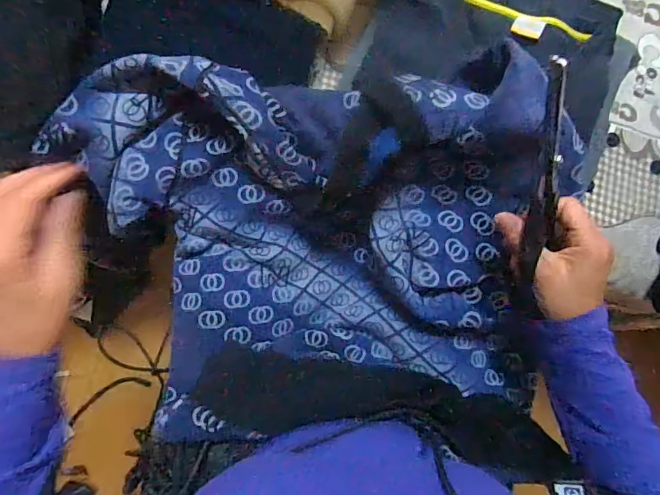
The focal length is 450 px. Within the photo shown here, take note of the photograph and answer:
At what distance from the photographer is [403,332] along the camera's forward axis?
52.7cm

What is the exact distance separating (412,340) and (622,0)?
0.513 m

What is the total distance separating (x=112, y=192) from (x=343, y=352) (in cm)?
30.6

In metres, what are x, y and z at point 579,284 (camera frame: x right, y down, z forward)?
(0.220, 0.032, 0.390)

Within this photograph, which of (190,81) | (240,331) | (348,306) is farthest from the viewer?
(348,306)

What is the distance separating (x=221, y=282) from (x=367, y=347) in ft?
0.616

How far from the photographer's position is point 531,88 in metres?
0.380

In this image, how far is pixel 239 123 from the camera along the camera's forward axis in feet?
1.338

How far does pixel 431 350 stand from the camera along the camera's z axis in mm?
524

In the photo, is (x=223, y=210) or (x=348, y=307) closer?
(x=223, y=210)

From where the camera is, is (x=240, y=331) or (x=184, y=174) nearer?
(x=184, y=174)

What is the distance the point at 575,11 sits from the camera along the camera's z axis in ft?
1.542

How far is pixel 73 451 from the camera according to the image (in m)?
0.917

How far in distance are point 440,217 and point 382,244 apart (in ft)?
0.237

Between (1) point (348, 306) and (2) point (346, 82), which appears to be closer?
(2) point (346, 82)

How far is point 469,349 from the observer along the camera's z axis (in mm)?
540

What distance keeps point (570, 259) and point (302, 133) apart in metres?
0.288

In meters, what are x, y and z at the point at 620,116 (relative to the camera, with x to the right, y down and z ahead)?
(0.360, -0.163, 0.534)

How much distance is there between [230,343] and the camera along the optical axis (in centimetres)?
50.2

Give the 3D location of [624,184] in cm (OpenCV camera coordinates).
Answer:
(35.9, -7.7, 53.0)

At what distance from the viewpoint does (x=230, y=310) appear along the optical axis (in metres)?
0.506

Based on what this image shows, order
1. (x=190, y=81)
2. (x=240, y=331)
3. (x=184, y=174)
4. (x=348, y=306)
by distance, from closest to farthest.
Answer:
(x=190, y=81)
(x=184, y=174)
(x=240, y=331)
(x=348, y=306)

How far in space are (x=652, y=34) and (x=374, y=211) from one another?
43.2cm
